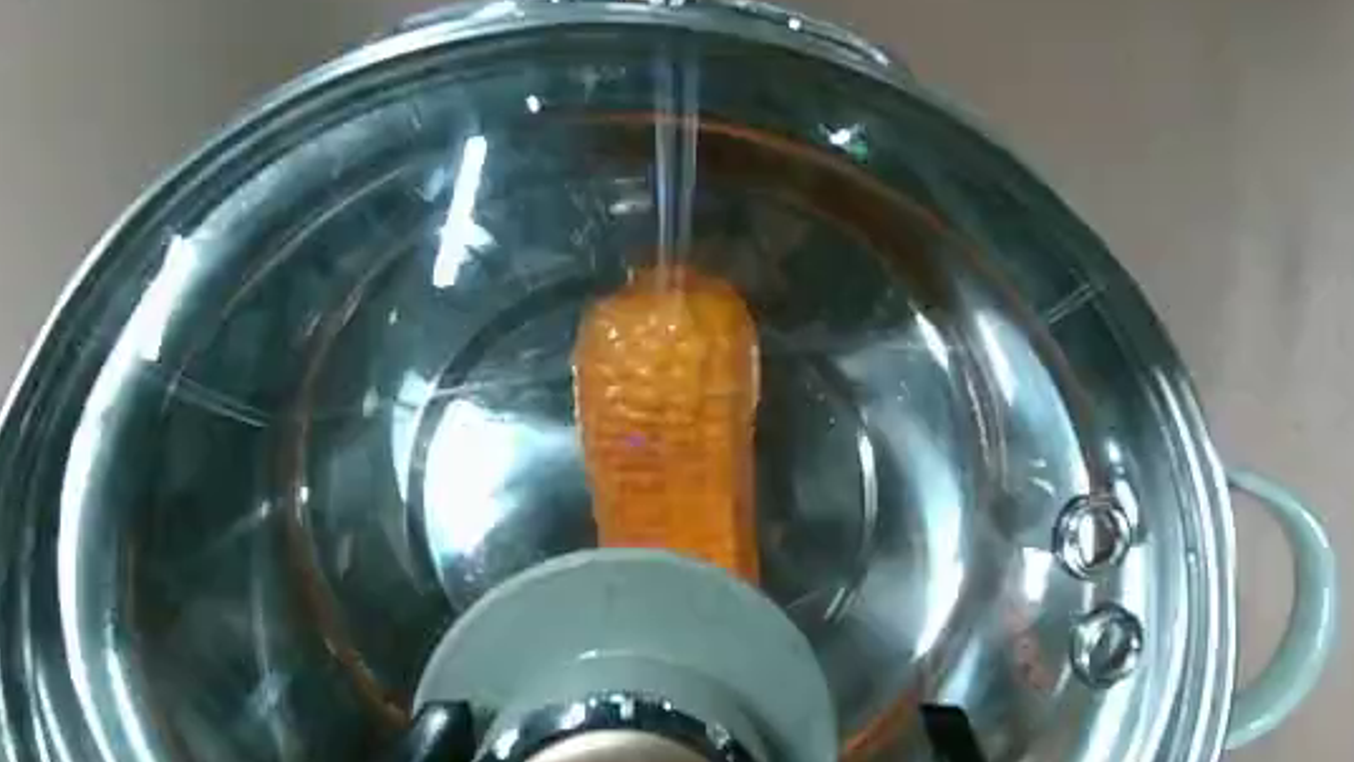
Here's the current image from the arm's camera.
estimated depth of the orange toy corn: 22.3 centimeters
